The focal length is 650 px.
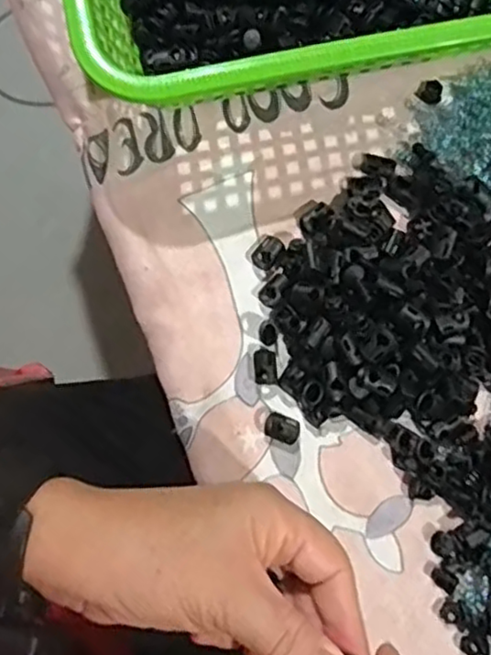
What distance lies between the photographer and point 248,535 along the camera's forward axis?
274 mm

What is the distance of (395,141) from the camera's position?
1.318 feet

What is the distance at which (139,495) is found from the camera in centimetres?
28.1

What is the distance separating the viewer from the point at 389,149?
40.1 centimetres

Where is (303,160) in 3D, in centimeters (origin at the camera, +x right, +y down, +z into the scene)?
(3.6, -10.4, 39.9)

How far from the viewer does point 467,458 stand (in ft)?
1.197

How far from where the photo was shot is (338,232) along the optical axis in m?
0.378

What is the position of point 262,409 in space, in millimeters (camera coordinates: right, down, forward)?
(10, 46, 381)

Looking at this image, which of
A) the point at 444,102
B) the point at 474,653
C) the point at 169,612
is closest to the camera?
the point at 169,612

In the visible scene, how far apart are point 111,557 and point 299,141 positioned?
262mm

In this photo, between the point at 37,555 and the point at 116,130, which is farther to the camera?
the point at 116,130

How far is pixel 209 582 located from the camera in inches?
10.36

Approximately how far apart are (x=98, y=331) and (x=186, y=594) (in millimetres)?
598

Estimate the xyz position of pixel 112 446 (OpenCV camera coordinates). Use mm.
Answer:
(-79, 69, 393)

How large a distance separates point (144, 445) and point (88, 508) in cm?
11.8

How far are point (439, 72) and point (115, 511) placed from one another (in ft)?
1.064

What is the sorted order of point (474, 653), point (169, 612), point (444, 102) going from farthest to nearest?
point (444, 102) > point (474, 653) > point (169, 612)

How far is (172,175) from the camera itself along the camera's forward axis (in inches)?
15.57

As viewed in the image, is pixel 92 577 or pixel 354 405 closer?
pixel 92 577

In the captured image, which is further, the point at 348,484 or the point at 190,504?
the point at 348,484

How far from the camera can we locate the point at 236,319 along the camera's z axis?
15.21 inches

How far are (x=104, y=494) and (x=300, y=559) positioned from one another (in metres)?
0.087

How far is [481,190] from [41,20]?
0.295 metres
